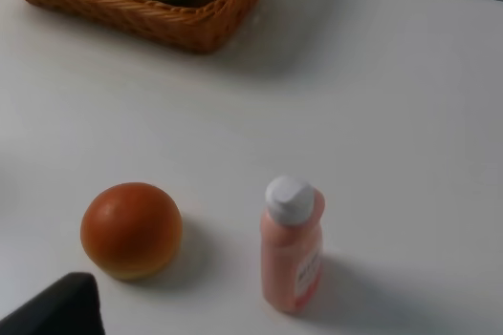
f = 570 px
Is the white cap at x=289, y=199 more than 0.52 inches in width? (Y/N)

Y

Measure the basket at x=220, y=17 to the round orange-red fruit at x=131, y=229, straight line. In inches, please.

9.0 inches

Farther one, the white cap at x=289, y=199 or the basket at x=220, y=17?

the basket

